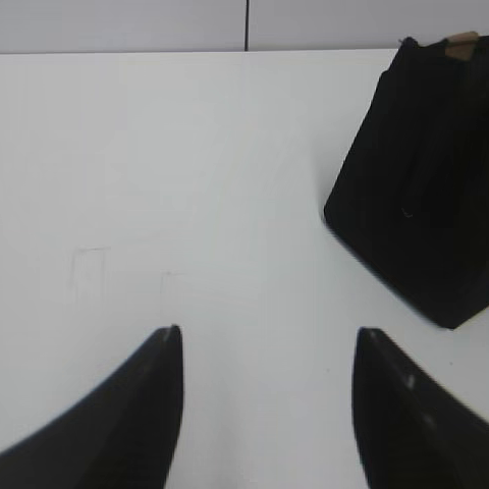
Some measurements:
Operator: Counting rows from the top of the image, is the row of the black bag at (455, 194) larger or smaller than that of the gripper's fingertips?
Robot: smaller
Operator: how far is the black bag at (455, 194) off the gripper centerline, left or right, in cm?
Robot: 13.0 cm right
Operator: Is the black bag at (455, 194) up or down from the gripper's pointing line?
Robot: down
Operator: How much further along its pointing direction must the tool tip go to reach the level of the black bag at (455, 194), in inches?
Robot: 9.1 in
